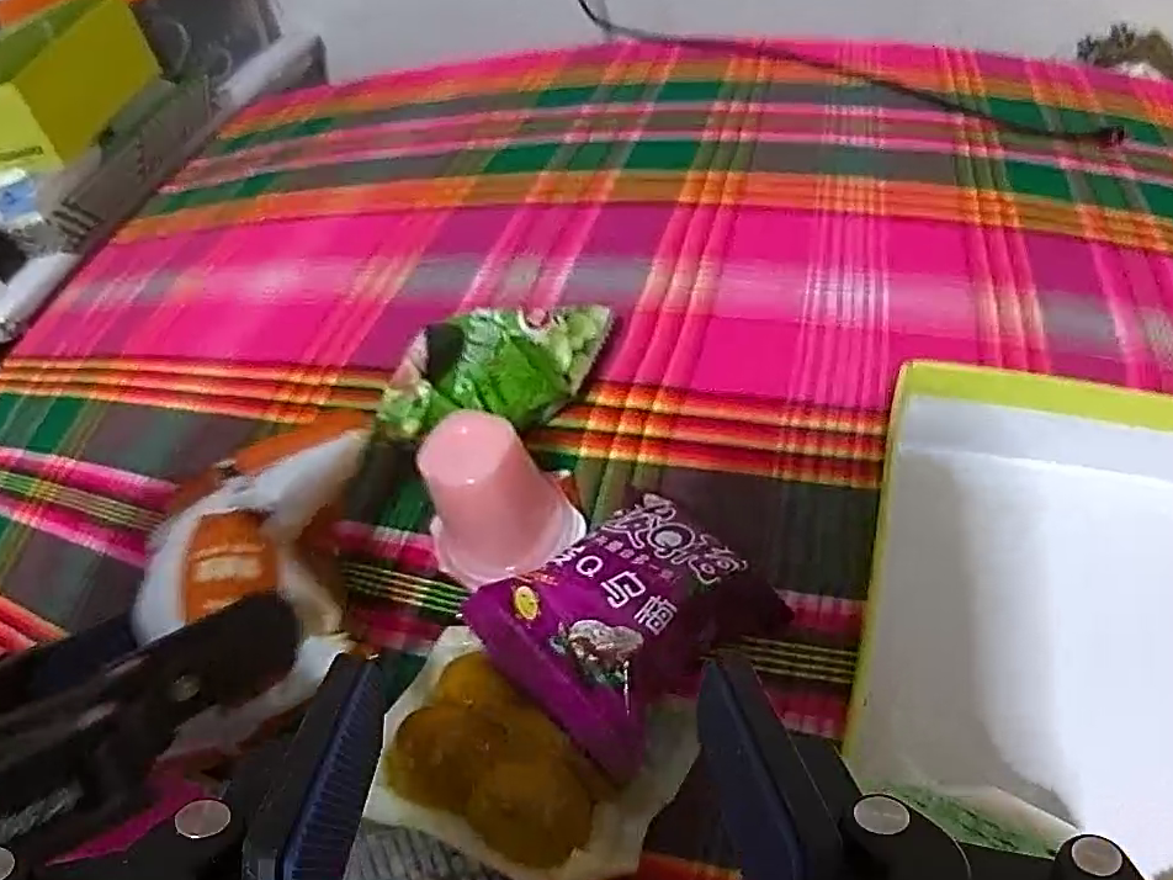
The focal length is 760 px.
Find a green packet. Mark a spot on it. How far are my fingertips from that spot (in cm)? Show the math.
Where the fingertips would meet: pixel (542, 681), depth ≈ 12.9 cm
Green packet: pixel (497, 369), depth ≈ 23.2 cm
Ahead = object depth − fingertip depth = 23.2 − 12.9 = 10.3 cm
Right of the fingertips ≈ -1.3 cm
Down from the fingertips ≈ -6.8 cm
Total distance = √(ahead² + right² + down²) = √(10.3² + (-1.3)² + (-6.8)²) = 12.4 cm
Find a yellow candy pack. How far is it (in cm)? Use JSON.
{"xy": [491, 757], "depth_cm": 16.3}
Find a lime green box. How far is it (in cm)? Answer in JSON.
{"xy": [28, 97], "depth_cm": 43.1}
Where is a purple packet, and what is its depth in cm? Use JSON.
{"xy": [620, 621], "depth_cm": 16.0}
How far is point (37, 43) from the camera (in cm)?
43.9
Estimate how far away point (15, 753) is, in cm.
9.7
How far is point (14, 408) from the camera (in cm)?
36.7
